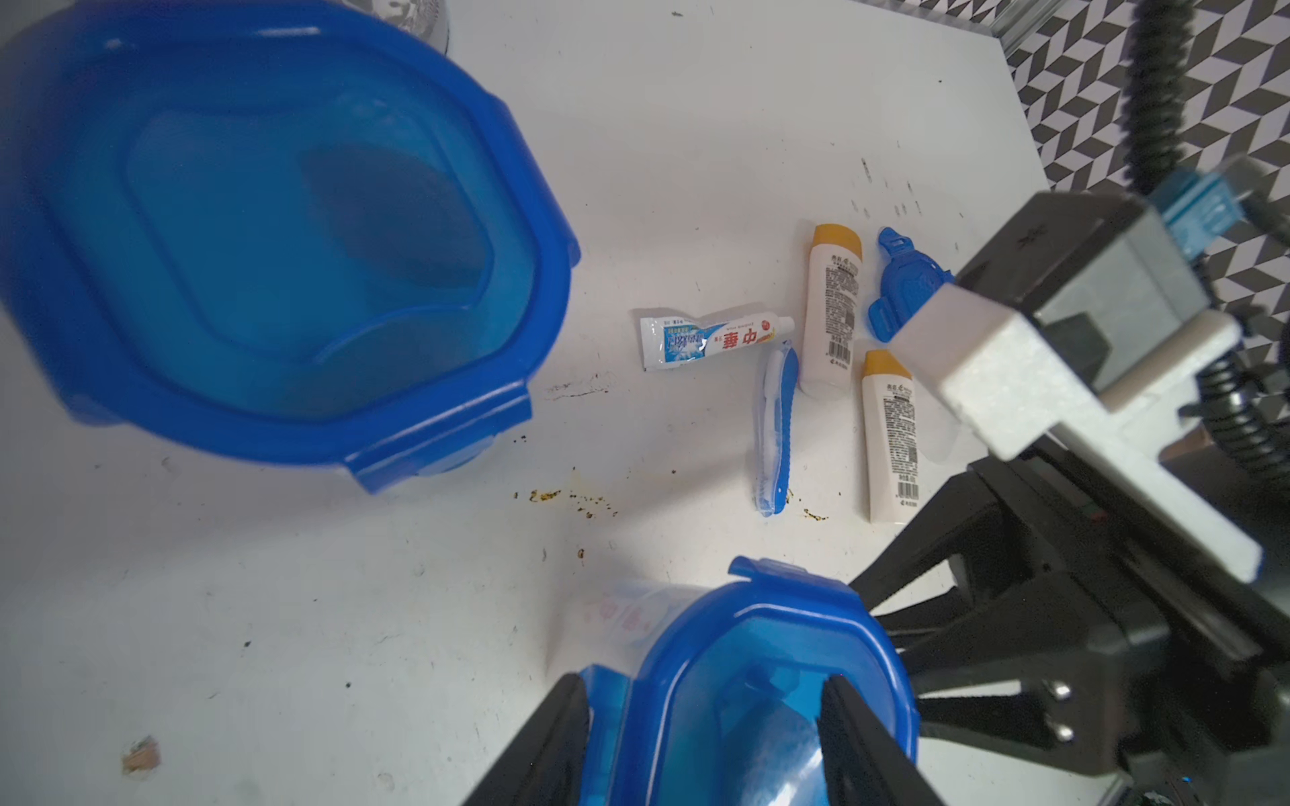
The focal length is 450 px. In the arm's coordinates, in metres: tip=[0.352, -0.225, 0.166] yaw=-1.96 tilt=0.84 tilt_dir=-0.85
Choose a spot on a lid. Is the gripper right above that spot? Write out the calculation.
Lid: pixel (289, 247)
Going straight down, the gripper lands at: (686, 687)
Offset right in the image ~ -0.081 m
Offset up in the image ~ 0.079 m
Image right, in the arm's axes = (cos(yaw), sin(yaw)) = (cos(-1.96), sin(-1.96)) = (-0.379, -0.925)
Image up, in the arm's axes = (-sin(yaw), cos(yaw)) = (0.925, -0.379)
Move = offset right * image right + offset up * image up = -0.081 * (-0.379, -0.925) + 0.079 * (0.925, -0.379) = (0.104, 0.045) m
New position = tip + move = (0.352, -0.225) + (0.104, 0.045) = (0.456, -0.180) m
Length of the move = sqrt(0.104**2 + 0.045**2) = 0.113 m
Lined up (within 0.02 m)? 0.113 >= 0.02, so no
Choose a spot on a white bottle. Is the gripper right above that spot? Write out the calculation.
White bottle: pixel (835, 247)
Going straight down, the gripper lands at: (686, 687)
Offset right in the image ~ 0.171 m
Offset up in the image ~ 0.224 m
Image right, in the arm's axes = (cos(yaw), sin(yaw)) = (cos(-1.96), sin(-1.96)) = (-0.379, -0.925)
Image up, in the arm's axes = (-sin(yaw), cos(yaw)) = (0.925, -0.379)
Move = offset right * image right + offset up * image up = 0.171 * (-0.379, -0.925) + 0.224 * (0.925, -0.379) = (0.142, -0.243) m
New position = tip + move = (0.352, -0.225) + (0.142, -0.243) = (0.494, -0.468) m
Length of the move = sqrt(0.142**2 + (-0.243)**2) = 0.281 m
Lined up (within 0.02 m)? 0.281 >= 0.02, so no
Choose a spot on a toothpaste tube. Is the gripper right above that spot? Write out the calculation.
Toothpaste tube: pixel (678, 340)
Going straight down, the gripper lands at: (686, 687)
Offset right in the image ~ 0.058 m
Offset up in the image ~ 0.141 m
Image right, in the arm's axes = (cos(yaw), sin(yaw)) = (cos(-1.96), sin(-1.96)) = (-0.379, -0.925)
Image up, in the arm's axes = (-sin(yaw), cos(yaw)) = (0.925, -0.379)
Move = offset right * image right + offset up * image up = 0.058 * (-0.379, -0.925) + 0.141 * (0.925, -0.379) = (0.108, -0.107) m
New position = tip + move = (0.352, -0.225) + (0.108, -0.107) = (0.460, -0.332) m
Length of the move = sqrt(0.108**2 + (-0.107)**2) = 0.152 m
Lined up (within 0.02 m)? 0.152 >= 0.02, so no
